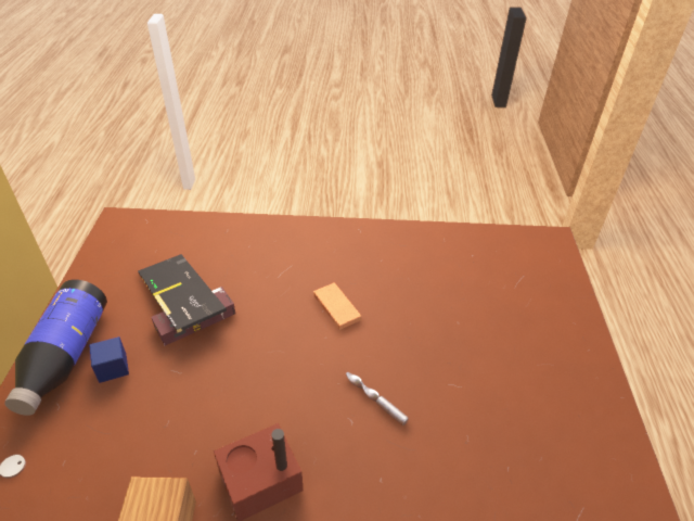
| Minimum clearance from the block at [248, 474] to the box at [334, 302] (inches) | 6 |
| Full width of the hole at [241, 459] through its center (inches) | 1 |
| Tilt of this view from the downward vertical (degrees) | 47 |
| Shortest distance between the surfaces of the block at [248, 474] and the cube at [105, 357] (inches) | 6 |
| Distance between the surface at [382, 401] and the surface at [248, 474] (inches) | 6 |
